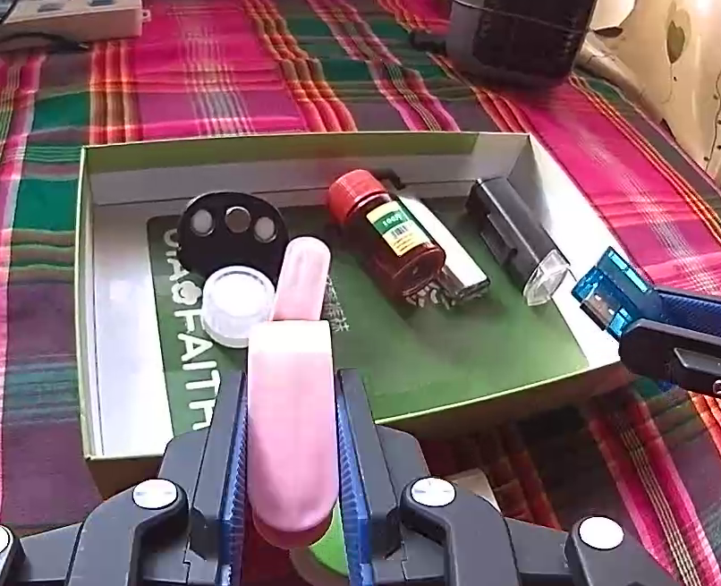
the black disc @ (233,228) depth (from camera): 0.216 m
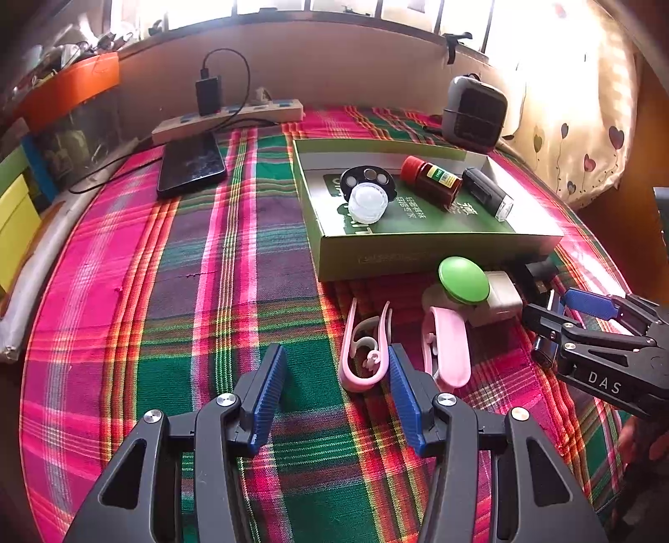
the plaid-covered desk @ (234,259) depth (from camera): 0.164 m
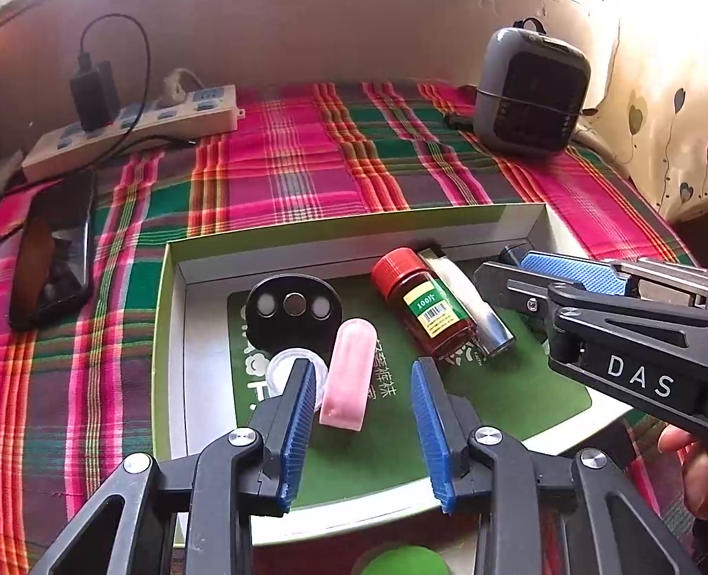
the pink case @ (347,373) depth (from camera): 0.145 m
